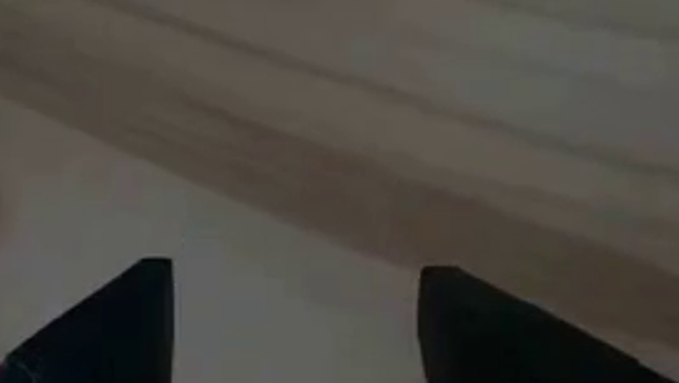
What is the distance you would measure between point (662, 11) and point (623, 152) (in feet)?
0.143

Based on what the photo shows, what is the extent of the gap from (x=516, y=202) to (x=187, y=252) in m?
0.107

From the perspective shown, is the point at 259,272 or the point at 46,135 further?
the point at 46,135

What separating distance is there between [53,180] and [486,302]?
0.774ft

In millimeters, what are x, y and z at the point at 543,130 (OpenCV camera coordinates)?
(59, -18, 247)

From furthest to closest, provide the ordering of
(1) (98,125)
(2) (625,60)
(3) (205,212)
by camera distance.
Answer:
1. (1) (98,125)
2. (3) (205,212)
3. (2) (625,60)

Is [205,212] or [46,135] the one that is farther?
[46,135]

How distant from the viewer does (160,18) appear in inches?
11.67

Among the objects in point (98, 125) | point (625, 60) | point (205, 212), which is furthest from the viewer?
point (98, 125)

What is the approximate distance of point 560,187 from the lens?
0.794ft

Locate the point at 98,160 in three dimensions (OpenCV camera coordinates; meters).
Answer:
(-0.089, -0.011, 0.290)

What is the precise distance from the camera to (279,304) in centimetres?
25.8

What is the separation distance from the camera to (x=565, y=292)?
9.27 inches

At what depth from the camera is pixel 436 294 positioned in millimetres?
102

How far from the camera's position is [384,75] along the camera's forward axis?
0.869 feet

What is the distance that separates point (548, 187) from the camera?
9.56 inches

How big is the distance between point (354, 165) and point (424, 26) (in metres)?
0.050

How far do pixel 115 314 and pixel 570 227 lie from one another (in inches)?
6.98

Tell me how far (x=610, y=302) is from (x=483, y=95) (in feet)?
0.227

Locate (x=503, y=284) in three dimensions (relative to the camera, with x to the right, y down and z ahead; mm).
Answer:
(46, 26, 241)

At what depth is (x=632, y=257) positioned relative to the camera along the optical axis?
23.3cm

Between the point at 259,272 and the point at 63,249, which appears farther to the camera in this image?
the point at 63,249

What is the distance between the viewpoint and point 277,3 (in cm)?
28.3
